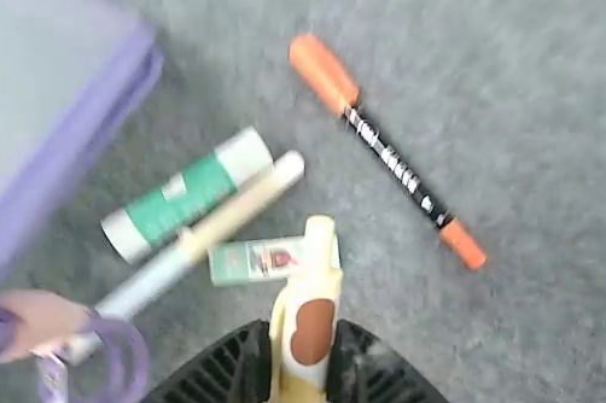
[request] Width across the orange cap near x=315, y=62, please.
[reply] 1.8 cm.
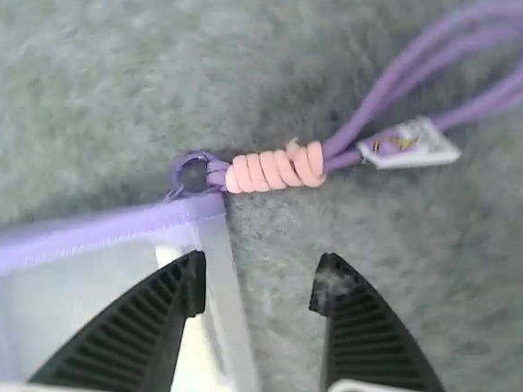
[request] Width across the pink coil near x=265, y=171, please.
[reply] 1.6 cm.
